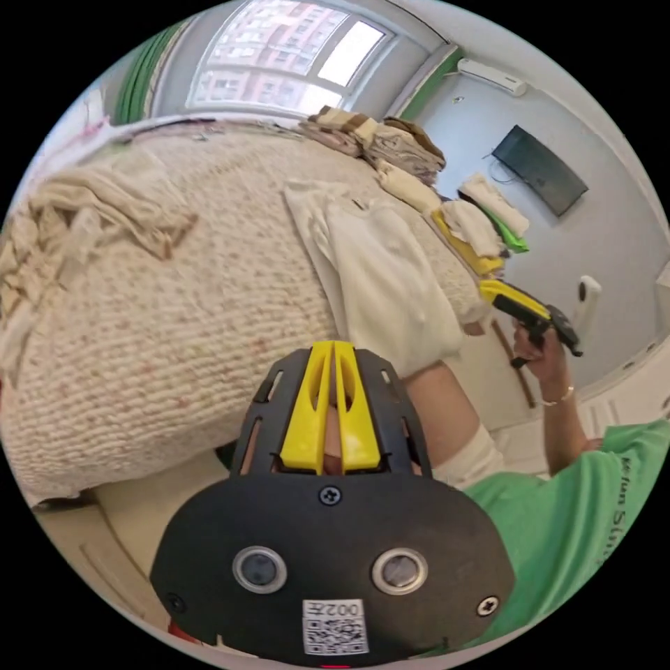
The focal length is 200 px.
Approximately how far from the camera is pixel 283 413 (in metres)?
0.075

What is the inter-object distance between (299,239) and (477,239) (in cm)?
54.4

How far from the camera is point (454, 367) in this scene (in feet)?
3.968

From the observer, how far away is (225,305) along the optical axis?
17.1 cm

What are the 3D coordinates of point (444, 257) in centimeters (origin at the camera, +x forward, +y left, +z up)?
(47.4, -29.8, 23.4)

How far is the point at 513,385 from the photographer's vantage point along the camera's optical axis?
1515mm

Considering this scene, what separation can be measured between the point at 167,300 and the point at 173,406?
0.326ft

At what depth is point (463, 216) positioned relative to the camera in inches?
18.41

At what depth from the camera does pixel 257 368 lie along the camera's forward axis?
0.575 ft

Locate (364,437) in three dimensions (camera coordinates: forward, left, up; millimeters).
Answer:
(68, -10, -36)

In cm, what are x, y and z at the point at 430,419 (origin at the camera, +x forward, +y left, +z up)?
(26.7, -14.0, -11.9)

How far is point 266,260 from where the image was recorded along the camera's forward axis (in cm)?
21.6

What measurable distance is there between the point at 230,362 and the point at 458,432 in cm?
33.3

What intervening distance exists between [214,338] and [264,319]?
0.051m

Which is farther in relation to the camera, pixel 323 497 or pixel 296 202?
pixel 296 202

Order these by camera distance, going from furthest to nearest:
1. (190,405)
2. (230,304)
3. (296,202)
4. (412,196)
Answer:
(412,196)
(296,202)
(230,304)
(190,405)

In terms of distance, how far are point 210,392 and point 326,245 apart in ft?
0.719

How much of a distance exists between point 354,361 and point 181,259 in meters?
0.226

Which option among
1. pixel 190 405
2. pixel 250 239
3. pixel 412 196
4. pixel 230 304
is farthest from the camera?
pixel 412 196

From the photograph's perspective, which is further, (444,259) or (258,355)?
(444,259)

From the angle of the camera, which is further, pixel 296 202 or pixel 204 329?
pixel 296 202

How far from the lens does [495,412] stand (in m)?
1.197

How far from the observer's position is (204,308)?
0.164 metres
